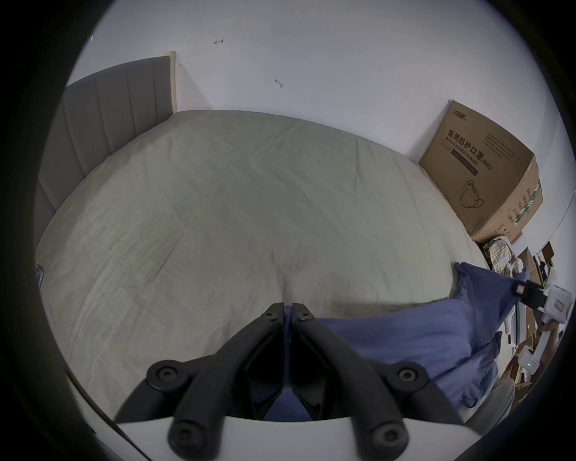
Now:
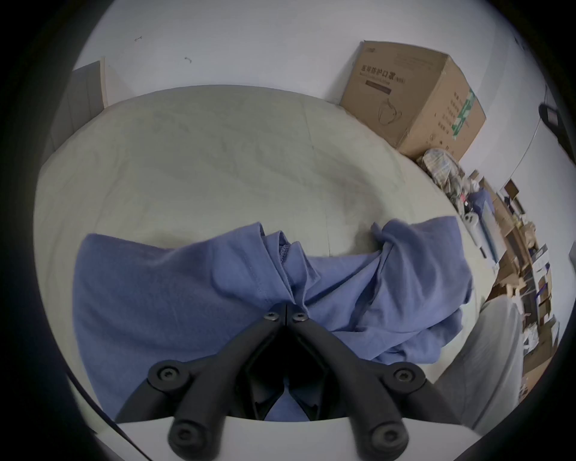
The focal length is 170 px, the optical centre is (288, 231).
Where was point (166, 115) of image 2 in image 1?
[286, 180]
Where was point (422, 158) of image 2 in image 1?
[488, 247]
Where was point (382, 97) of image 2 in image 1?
[467, 177]
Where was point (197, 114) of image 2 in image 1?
[329, 196]
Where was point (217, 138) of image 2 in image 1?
[374, 262]
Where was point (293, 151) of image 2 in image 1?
[426, 282]
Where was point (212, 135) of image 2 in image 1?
[367, 254]
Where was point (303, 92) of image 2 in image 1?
[390, 146]
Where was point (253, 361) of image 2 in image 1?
on the gripper
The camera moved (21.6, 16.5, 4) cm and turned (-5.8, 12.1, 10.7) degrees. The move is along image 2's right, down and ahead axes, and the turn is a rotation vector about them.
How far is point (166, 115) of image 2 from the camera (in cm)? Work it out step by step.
Same point in image 1: (286, 180)
Lens distortion: too large to triangulate
Depth by eye ≈ 29.6 cm
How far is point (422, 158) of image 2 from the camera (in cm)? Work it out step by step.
Same point in image 1: (488, 247)
Lens distortion: too large to triangulate
Depth by eye ≈ 48.7 cm
